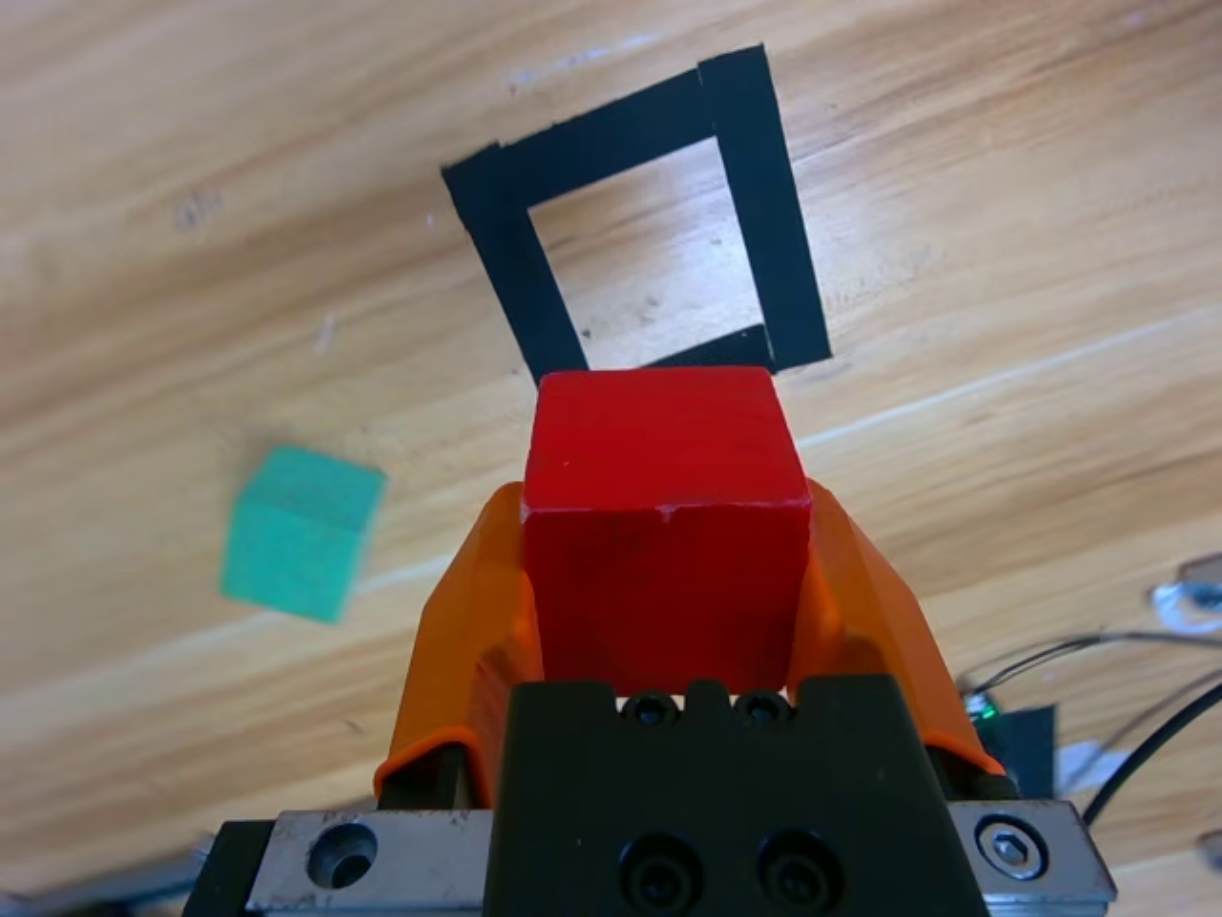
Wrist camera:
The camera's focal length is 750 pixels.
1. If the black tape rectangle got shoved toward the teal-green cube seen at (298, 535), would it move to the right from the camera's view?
no
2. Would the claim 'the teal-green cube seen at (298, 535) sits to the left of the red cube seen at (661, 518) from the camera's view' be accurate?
yes
